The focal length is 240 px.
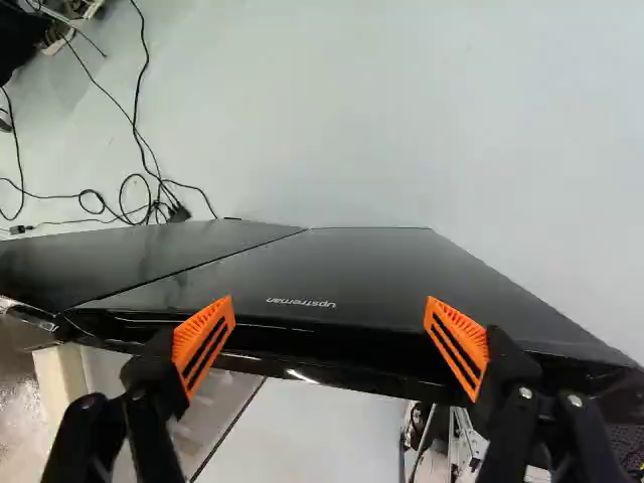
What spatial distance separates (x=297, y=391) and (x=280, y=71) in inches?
52.89

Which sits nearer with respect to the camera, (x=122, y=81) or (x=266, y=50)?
(x=266, y=50)

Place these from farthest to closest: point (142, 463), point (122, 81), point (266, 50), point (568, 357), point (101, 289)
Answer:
point (122, 81), point (266, 50), point (101, 289), point (568, 357), point (142, 463)

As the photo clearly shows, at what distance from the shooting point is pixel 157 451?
8.2 cm

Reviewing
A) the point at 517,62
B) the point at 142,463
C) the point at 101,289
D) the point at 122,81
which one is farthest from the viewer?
the point at 122,81

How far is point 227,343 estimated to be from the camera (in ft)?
0.69

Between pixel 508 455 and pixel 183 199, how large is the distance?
132.6 cm

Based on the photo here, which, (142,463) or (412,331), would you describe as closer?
(142,463)

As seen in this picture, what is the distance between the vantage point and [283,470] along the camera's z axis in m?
1.21

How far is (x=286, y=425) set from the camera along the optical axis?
1.16 metres

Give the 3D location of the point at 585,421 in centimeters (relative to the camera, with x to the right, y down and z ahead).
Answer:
(9.9, 6.6, 9.0)

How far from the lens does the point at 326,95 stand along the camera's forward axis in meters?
0.89

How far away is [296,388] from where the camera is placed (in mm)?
1105

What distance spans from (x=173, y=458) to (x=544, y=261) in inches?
40.86

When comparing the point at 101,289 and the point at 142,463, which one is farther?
the point at 101,289

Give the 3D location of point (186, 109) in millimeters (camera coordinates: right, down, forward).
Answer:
(-630, -619, 1037)

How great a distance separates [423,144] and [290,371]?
34.00 inches

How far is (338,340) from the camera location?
0.20m

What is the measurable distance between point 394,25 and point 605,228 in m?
0.94

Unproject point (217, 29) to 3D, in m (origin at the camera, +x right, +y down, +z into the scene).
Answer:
(-0.454, -0.885, 0.940)

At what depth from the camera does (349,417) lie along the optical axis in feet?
3.46

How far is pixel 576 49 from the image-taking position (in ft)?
2.23

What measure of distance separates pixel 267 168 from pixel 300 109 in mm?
261
